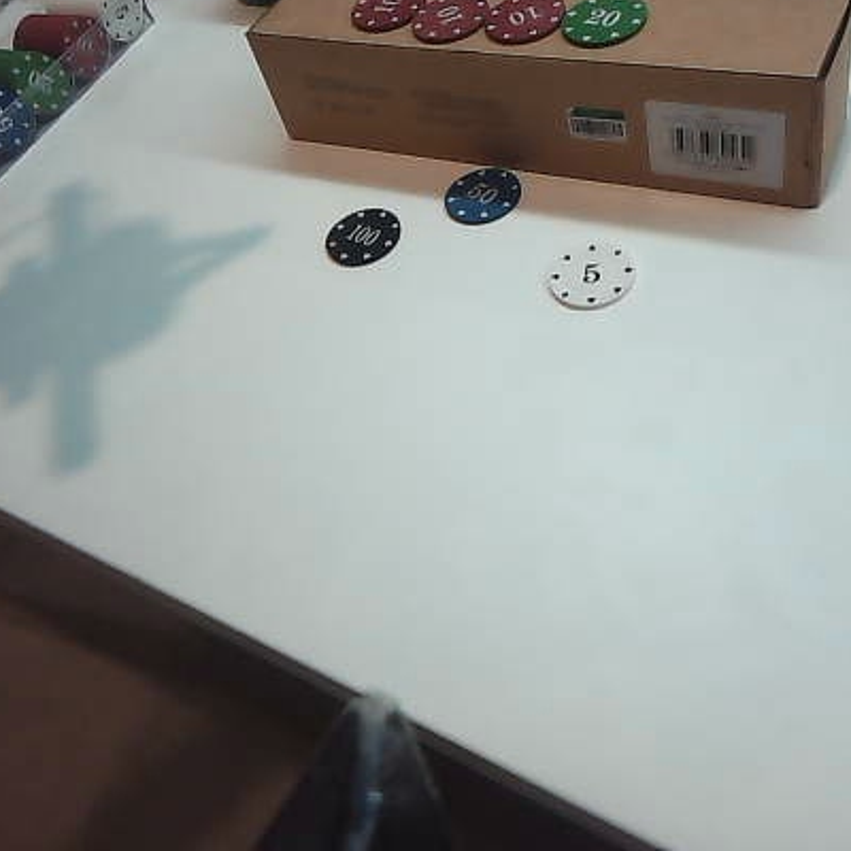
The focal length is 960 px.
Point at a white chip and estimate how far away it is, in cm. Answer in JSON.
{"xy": [594, 275], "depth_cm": 42.9}
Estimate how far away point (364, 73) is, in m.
0.487
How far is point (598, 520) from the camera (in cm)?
35.0
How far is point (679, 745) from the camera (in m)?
0.294
